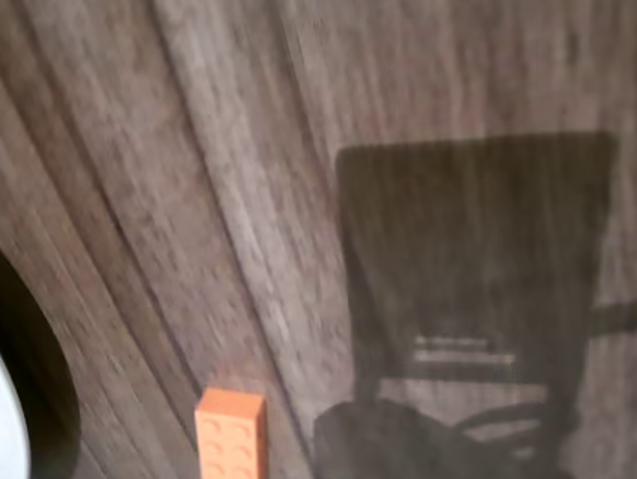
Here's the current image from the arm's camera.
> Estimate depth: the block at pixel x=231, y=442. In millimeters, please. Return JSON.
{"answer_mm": 145}
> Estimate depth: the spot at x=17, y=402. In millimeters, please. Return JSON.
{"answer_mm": 139}
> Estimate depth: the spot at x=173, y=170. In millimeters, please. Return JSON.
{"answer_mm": 130}
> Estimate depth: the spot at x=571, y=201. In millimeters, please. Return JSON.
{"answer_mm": 117}
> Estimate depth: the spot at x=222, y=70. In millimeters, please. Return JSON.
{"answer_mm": 119}
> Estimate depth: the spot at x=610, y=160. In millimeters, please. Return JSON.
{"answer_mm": 113}
